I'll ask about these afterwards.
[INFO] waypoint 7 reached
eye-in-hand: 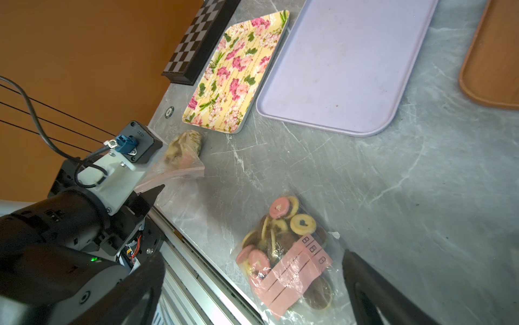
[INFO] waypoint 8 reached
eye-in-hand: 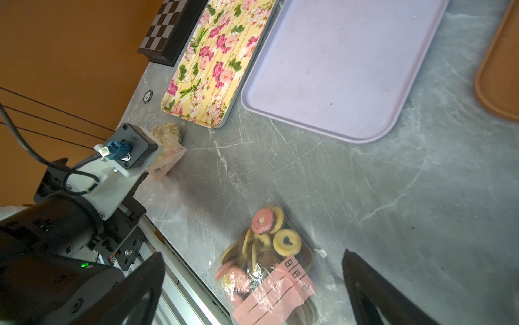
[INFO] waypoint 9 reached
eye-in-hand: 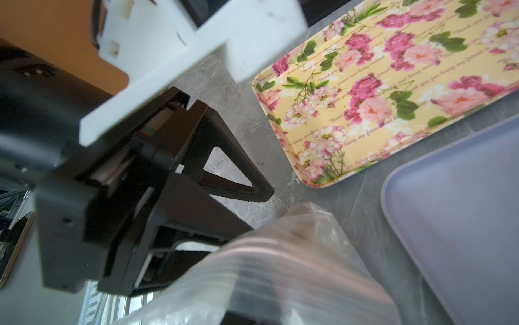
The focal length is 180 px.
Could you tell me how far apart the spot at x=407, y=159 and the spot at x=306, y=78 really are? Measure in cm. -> approx. 16.1 centimeters
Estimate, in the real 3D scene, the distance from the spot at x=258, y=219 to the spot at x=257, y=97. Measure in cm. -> approx. 16.5 centimeters
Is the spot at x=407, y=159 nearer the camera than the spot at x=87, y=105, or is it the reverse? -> the spot at x=87, y=105
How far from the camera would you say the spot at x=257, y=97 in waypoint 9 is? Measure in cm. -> approx. 27.4 centimeters
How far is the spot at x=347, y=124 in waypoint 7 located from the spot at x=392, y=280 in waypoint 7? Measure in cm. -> approx. 17.5 centimeters
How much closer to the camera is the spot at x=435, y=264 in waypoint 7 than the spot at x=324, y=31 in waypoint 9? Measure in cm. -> 11.0 centimeters
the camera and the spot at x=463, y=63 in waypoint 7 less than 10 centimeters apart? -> no
